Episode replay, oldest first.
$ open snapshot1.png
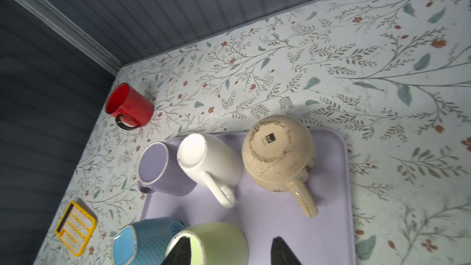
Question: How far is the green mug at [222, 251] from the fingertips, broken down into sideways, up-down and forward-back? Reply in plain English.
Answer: Relative to the jaws and in their own frame, the green mug at [222, 251] is 0.9 cm to the left, 12.0 cm down and 7.8 cm forward.

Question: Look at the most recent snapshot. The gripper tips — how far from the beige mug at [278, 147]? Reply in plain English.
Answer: The gap from the gripper tips to the beige mug at [278, 147] is around 14.2 cm.

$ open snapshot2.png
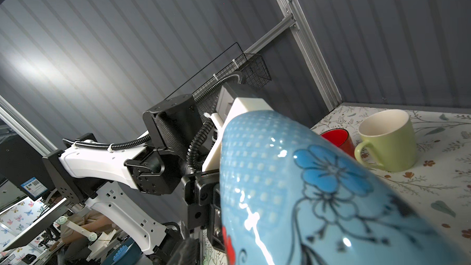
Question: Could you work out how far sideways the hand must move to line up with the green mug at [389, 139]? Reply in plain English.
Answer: To line the gripper up with the green mug at [389, 139], it needs to move 30.2 cm to the right.

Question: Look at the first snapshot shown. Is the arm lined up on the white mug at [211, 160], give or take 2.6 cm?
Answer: No

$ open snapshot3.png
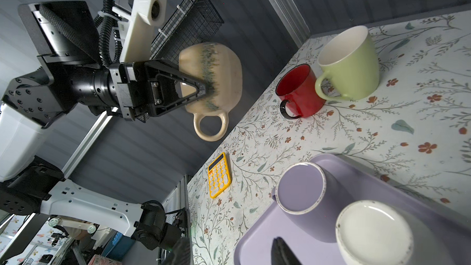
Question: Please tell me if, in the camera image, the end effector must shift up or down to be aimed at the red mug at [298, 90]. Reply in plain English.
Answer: Pointing the TCP at the red mug at [298, 90] means moving it in the image up.

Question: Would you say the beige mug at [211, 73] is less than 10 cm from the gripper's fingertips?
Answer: No

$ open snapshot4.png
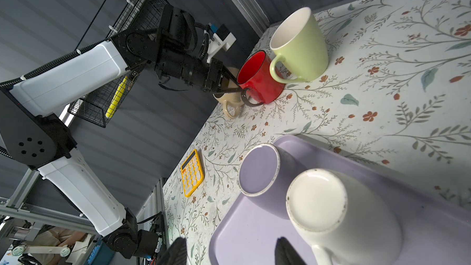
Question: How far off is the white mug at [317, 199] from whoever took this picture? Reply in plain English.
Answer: Along the camera's viewing axis, the white mug at [317, 199] is 14.9 cm out.

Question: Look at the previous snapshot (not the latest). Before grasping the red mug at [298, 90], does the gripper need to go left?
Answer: No

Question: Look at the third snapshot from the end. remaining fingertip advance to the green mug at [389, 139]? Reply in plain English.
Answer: The gripper's remaining advance to be level with the green mug at [389, 139] is 23.6 cm.

